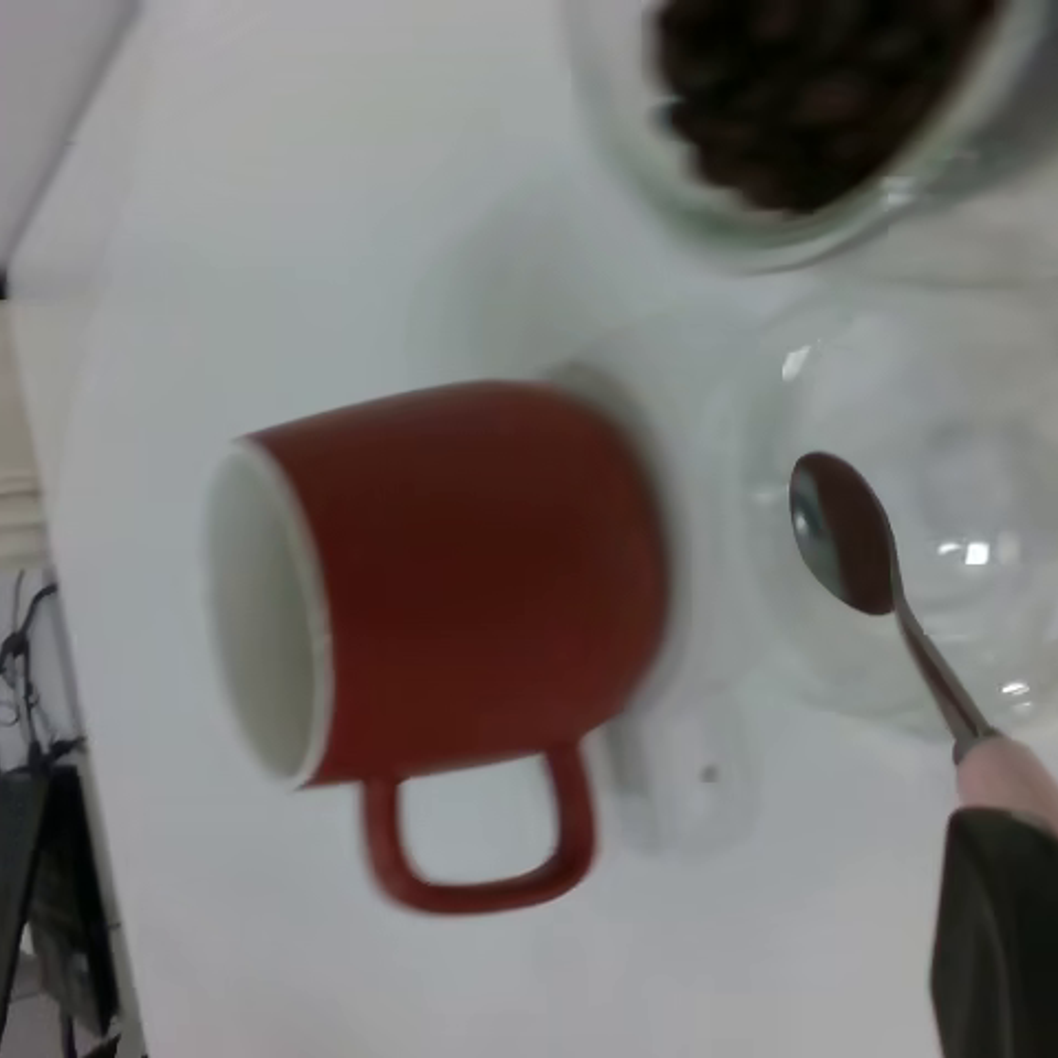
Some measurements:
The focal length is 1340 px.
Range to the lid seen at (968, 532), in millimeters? 241 mm
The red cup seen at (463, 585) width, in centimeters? 10.7 cm
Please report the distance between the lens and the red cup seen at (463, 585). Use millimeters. 283 mm
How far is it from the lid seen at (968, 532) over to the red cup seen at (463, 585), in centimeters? 10.3 cm
